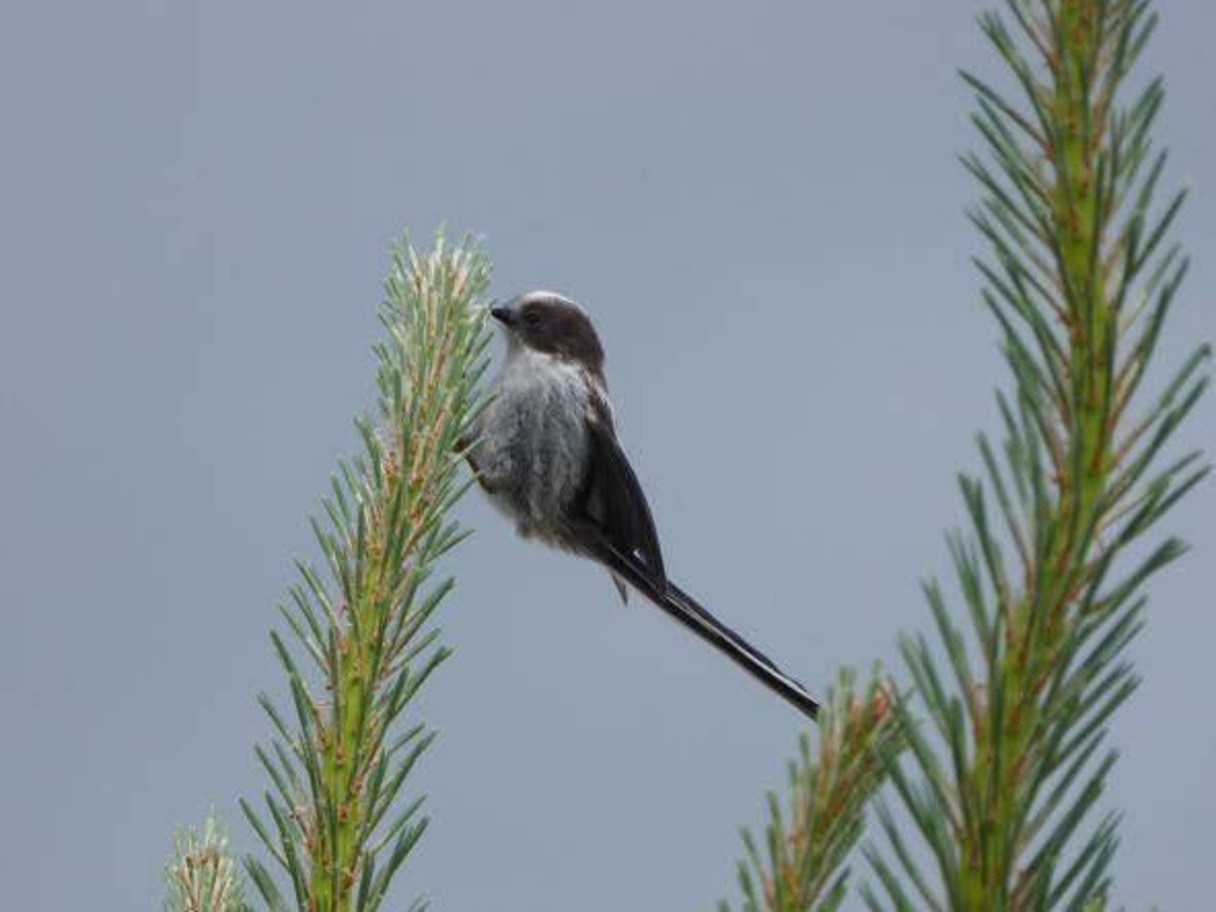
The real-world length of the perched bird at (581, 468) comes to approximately 0.130 m.
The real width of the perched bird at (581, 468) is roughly 0.033 m.
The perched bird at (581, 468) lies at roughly 0.631 m from the camera.
